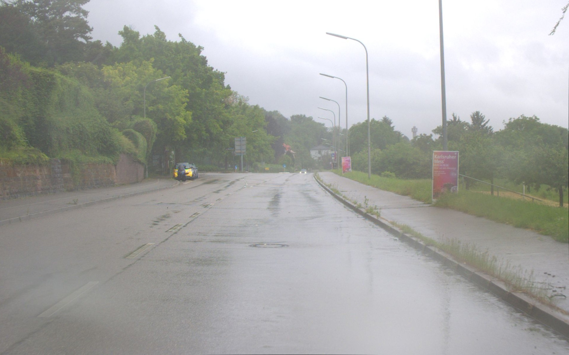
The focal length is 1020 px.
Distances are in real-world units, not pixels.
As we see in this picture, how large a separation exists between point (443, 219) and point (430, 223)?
3.13ft

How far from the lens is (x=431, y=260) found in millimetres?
16781

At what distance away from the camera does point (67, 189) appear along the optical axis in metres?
44.4

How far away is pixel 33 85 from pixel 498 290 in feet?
98.7

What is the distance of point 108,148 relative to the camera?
57979 millimetres

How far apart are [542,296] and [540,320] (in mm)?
745

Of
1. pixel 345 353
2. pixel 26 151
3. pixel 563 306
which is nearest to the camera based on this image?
pixel 345 353

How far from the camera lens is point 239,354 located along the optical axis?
8.13 m

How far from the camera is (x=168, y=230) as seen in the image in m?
22.3

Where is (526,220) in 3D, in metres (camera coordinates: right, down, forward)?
(4.84, 0.92, 20.18)

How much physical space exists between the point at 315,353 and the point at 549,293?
3.27m

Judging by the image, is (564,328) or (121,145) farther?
(121,145)

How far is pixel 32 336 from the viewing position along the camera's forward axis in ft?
28.9

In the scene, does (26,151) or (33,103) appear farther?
(33,103)

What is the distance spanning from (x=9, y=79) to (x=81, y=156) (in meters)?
5.33

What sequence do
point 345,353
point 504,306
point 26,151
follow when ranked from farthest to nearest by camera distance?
point 26,151 > point 504,306 > point 345,353

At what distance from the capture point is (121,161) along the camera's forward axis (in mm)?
58101

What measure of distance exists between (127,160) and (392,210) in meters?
33.2

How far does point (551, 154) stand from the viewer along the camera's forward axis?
2570 inches

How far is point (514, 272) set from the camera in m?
11.9

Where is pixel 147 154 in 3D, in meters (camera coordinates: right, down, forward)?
(-9.43, -1.33, 70.77)

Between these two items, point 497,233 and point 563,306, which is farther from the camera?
point 497,233

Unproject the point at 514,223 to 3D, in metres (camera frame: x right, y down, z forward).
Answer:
(4.86, 1.04, 21.28)
